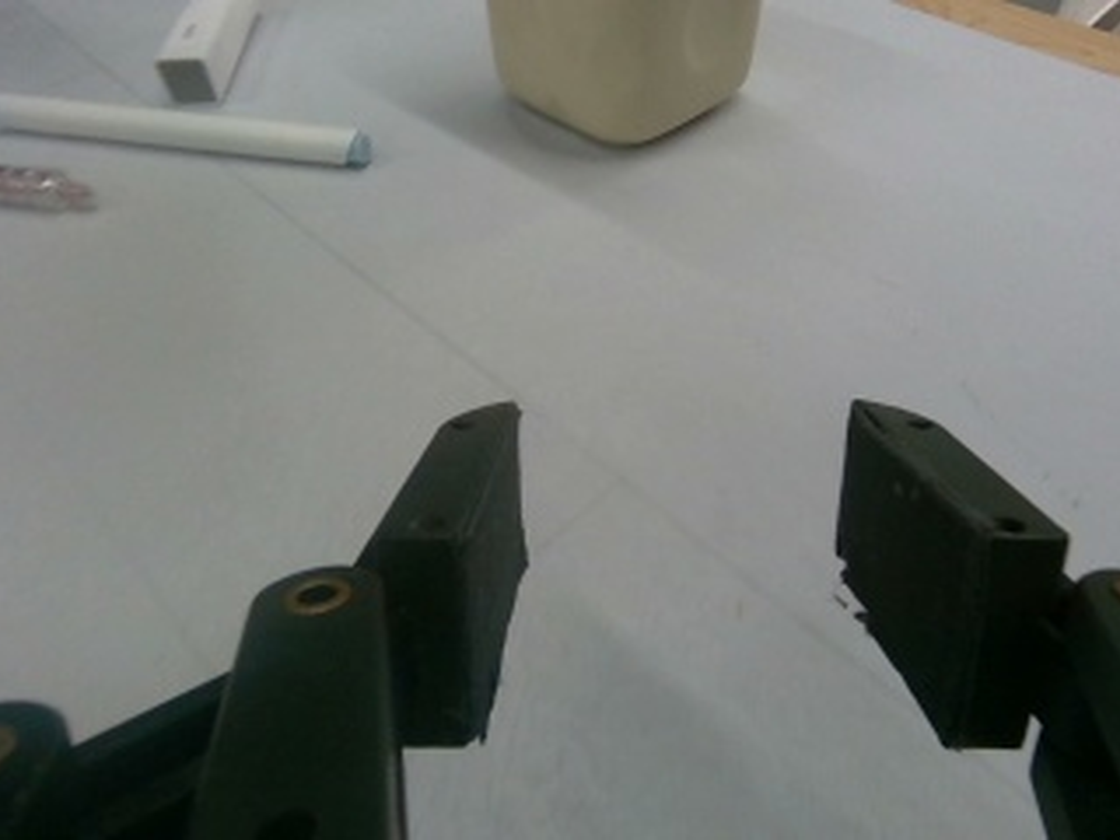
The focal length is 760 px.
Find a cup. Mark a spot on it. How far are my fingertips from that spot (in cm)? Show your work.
Where the fingertips would meet: pixel (674, 463), depth ≈ 11.2 cm
Cup: pixel (628, 57), depth ≈ 24.4 cm
Forward = object depth - fingertip depth = 24.4 - 11.2 = 13.2 cm
Right of the fingertips ≈ -0.4 cm
Down from the fingertips ≈ -12.3 cm
Distance = √(forward² + right² + down²) = √(13.2² + (-0.4)² + (-12.3)²) = 18.0 cm
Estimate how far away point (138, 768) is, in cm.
6.1
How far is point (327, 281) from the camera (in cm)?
23.0
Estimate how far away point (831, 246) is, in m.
0.244
